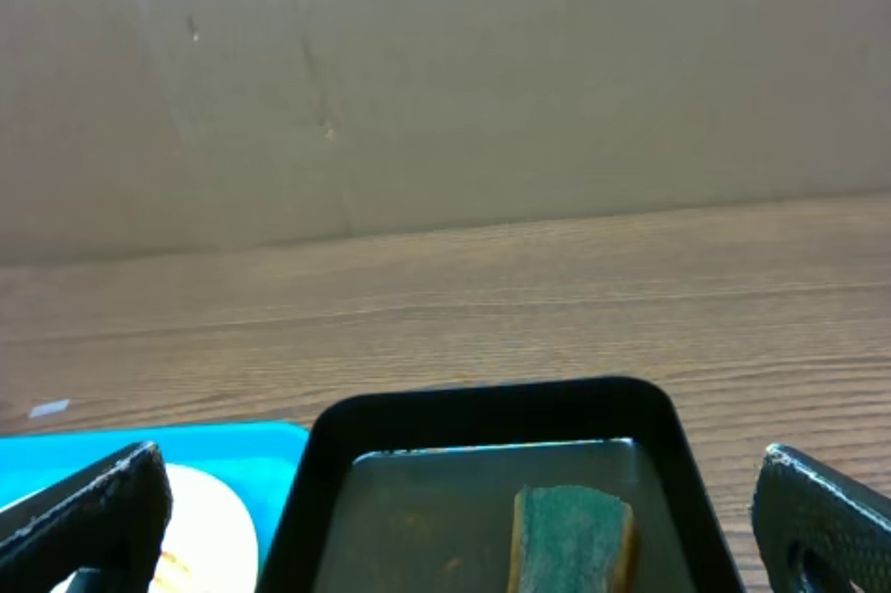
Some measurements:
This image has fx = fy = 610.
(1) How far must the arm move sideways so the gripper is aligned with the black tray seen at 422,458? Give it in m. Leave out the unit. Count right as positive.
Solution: -0.02
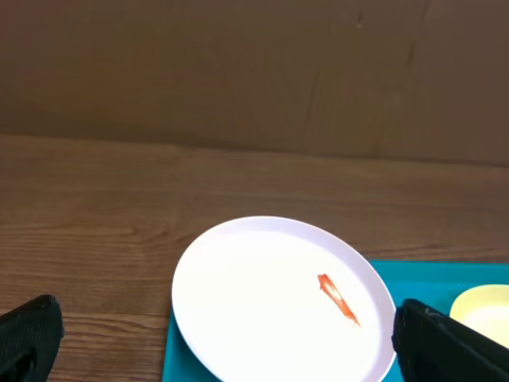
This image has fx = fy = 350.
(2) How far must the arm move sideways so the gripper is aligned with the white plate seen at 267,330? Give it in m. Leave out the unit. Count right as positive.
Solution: 0.03
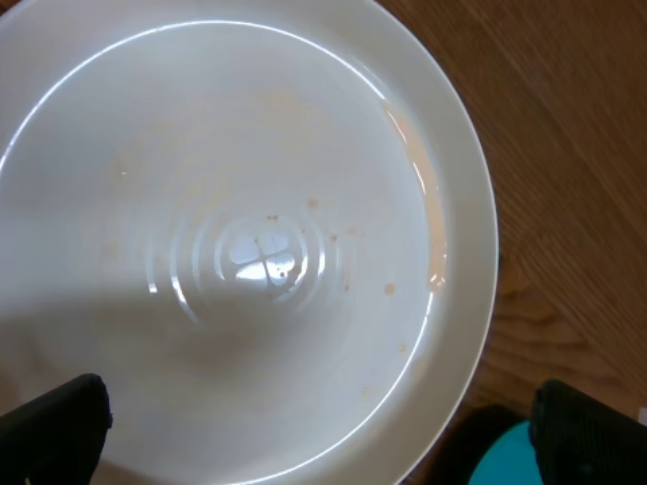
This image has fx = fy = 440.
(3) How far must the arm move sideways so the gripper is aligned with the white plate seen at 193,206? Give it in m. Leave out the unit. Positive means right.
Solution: -0.04
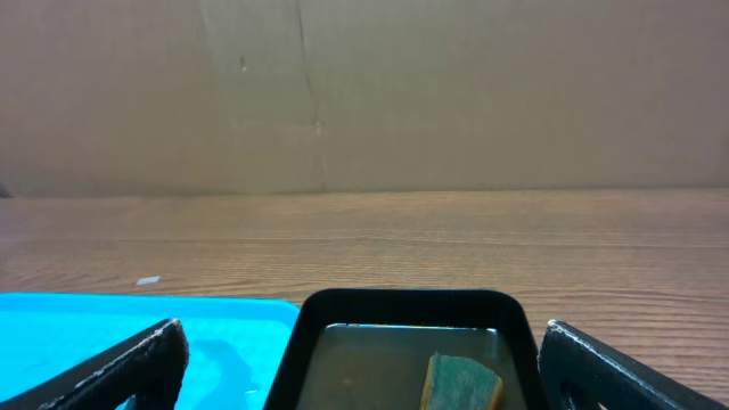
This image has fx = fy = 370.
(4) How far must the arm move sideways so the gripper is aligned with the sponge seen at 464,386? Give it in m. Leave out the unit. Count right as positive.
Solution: 0.07
